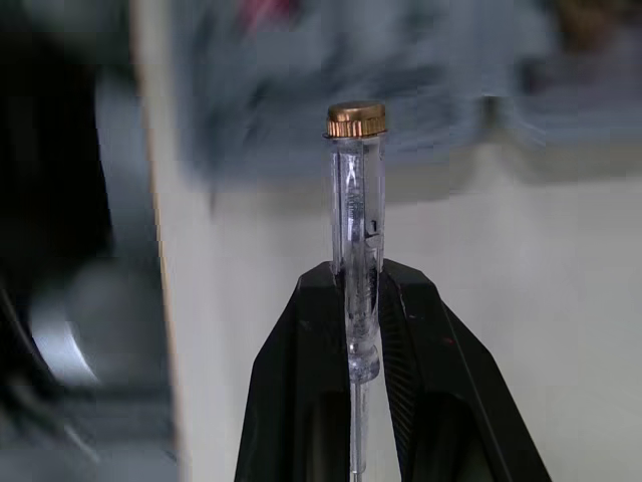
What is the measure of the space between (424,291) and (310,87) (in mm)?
110

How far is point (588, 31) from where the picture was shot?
0.13m

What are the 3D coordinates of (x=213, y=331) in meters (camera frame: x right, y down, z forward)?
(-0.050, 0.040, 0.179)

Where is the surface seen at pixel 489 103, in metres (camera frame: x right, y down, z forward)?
(0.060, -0.050, 0.140)

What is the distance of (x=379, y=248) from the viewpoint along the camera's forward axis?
0.09m

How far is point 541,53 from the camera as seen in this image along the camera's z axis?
0.450 feet

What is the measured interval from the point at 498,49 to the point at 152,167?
0.15m

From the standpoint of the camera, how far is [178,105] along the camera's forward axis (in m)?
0.16

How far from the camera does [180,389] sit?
185 millimetres

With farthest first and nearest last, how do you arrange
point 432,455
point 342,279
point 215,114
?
point 215,114
point 342,279
point 432,455

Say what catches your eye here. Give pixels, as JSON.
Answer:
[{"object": "clear-handled tester screwdriver", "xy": [356, 222]}]

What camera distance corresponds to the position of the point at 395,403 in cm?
7.3

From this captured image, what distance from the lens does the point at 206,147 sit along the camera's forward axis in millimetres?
166

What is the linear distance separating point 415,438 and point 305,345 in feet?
0.07

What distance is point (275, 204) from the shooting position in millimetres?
166

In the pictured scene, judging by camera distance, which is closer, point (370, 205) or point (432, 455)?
point (432, 455)

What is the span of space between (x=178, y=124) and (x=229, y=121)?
21 millimetres

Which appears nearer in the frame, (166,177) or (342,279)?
(342,279)
